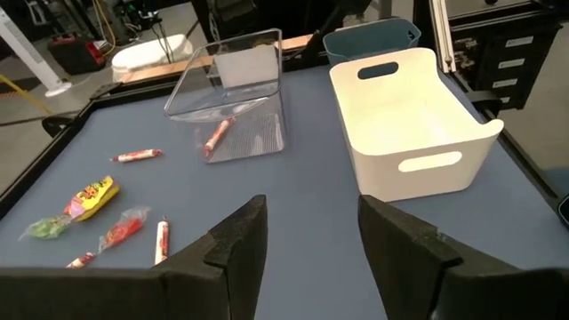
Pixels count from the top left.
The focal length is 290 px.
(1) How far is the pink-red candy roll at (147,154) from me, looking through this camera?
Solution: 475 millimeters
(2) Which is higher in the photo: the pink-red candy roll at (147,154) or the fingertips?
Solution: the pink-red candy roll at (147,154)
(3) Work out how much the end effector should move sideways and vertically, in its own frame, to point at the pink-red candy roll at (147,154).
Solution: left by 243 millimeters and down by 93 millimeters
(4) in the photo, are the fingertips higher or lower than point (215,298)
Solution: higher
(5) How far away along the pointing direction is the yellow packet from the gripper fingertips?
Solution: 263 millimeters
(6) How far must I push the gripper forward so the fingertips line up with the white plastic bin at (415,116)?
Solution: 308 millimeters
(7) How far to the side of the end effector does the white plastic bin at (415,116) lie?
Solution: right by 171 millimeters
